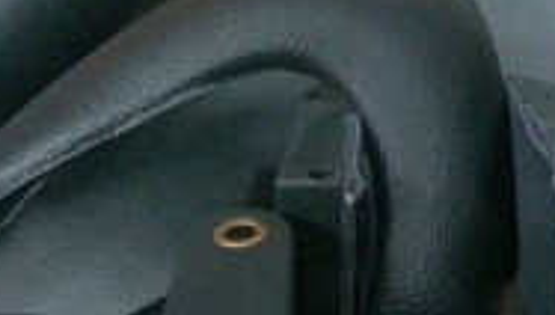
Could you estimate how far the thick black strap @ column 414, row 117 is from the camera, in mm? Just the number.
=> 95
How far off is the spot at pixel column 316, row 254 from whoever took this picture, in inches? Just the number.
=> 3.1
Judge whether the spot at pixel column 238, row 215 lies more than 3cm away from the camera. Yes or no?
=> yes
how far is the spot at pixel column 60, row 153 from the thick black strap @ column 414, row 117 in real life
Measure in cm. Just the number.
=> 5.2
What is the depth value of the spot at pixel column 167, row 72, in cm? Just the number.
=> 10.2
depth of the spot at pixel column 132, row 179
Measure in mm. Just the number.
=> 126
